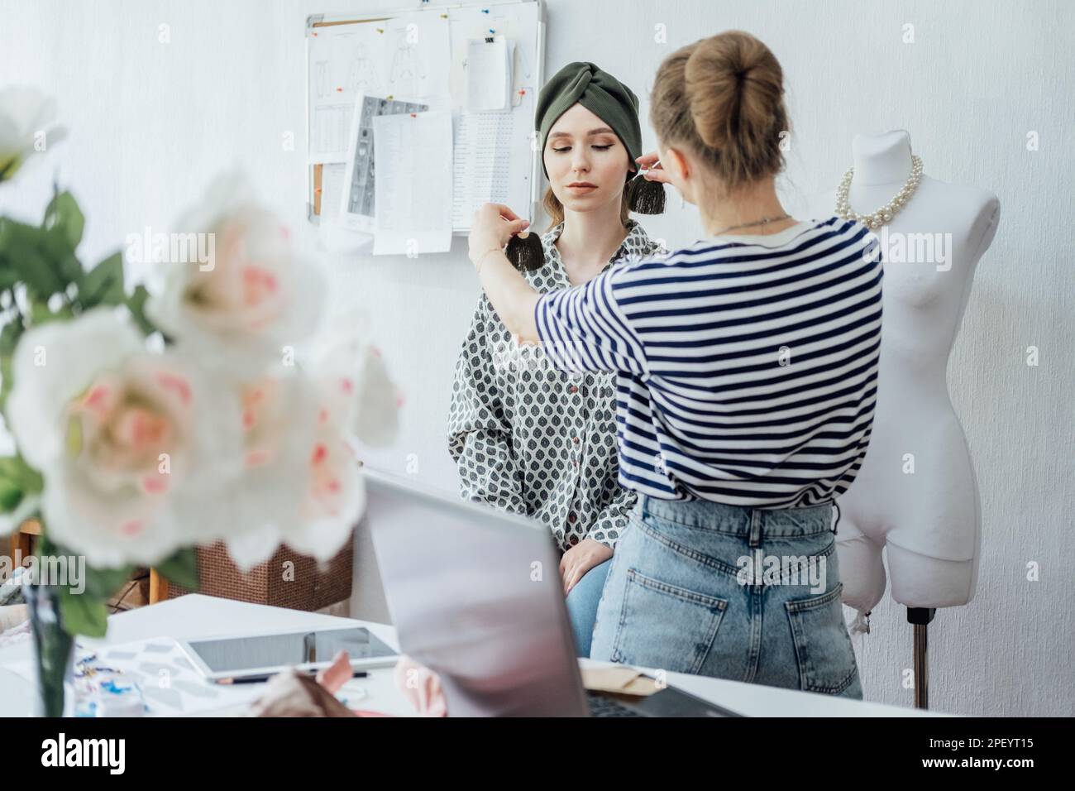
<question>how long is the laptop seen at (491, 609)
[m]</question>
<answer>0.41</answer>
<question>The paper with printed chart seen at (413, 183) or the mannequin stand seen at (920, 652), which one's closer?</question>
<answer>mannequin stand</answer>
<question>The paper with printed chart seen at (413, 183): how long in m?</question>
<answer>0.29</answer>
